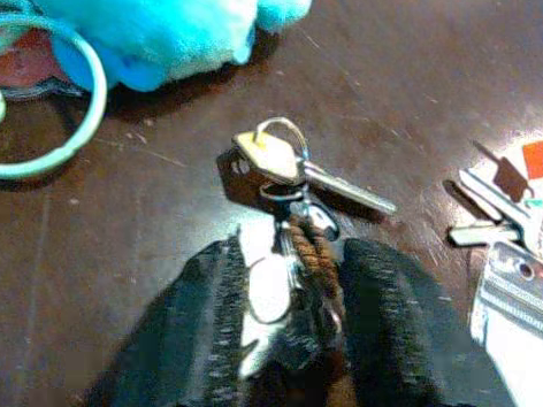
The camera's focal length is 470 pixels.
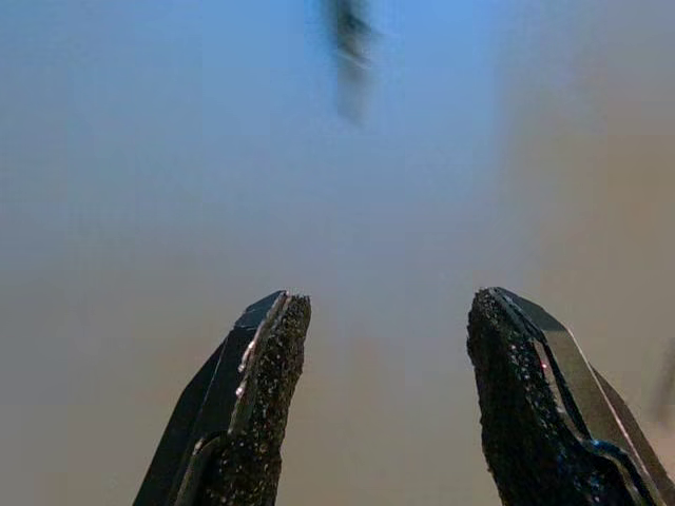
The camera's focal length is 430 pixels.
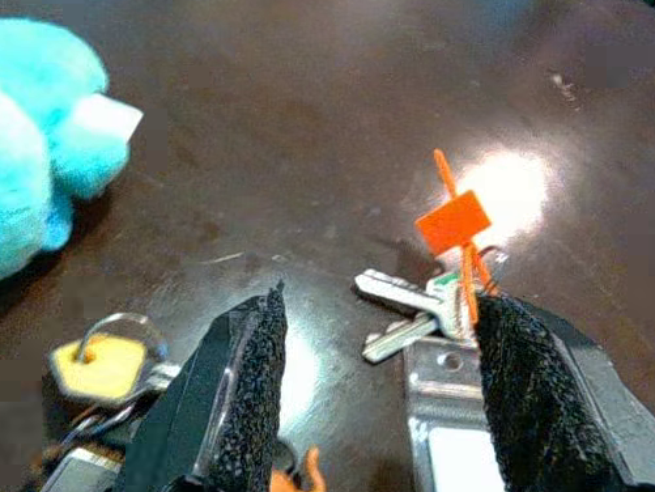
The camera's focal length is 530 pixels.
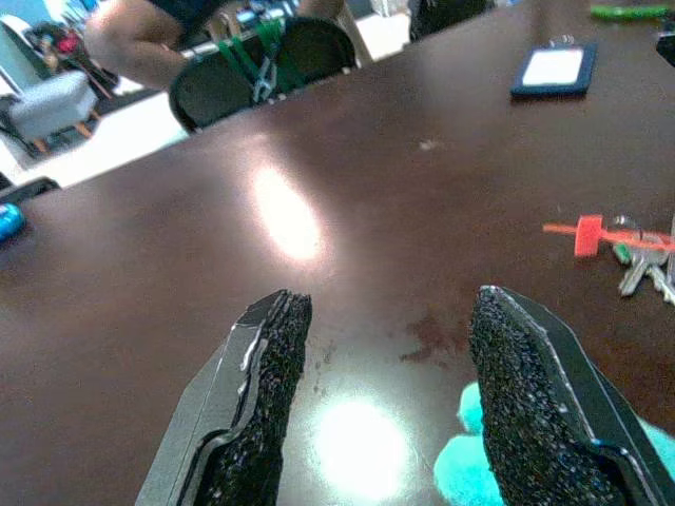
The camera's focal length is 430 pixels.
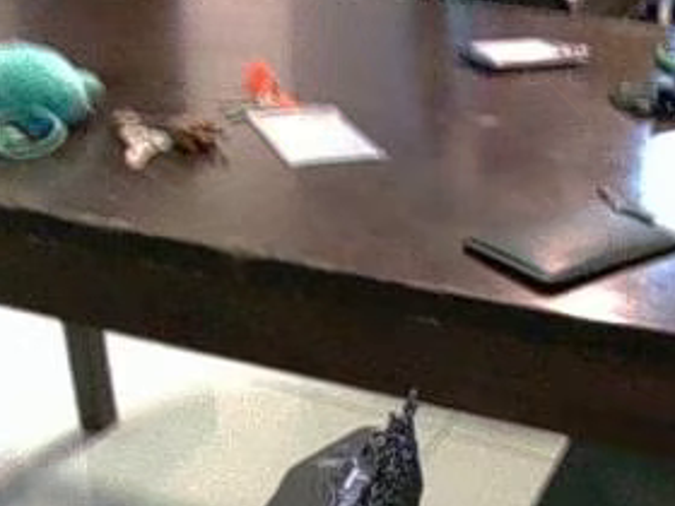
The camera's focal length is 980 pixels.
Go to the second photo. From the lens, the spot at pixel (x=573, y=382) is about seven centimetres away.
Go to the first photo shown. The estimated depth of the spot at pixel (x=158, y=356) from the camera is seven centimetres.
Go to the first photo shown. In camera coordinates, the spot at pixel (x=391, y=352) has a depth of eight centimetres.
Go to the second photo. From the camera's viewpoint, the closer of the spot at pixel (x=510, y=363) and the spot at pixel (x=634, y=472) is the spot at pixel (x=634, y=472).
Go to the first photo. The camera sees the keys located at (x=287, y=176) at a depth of thirteen centimetres.
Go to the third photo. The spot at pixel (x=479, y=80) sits twenty-seven centimetres from the camera.
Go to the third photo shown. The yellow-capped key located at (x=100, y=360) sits twelve centimetres from the camera.
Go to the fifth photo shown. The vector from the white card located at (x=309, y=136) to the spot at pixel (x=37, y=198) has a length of seventeen centimetres.
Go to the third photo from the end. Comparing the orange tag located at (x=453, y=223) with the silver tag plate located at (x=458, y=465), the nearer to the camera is the silver tag plate.
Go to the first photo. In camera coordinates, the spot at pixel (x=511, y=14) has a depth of twenty-two centimetres.
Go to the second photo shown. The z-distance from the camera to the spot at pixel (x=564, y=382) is seven centimetres.
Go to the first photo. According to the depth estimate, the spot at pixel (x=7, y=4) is twelve centimetres from the camera.
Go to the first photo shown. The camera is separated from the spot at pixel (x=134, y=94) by thirteen centimetres.
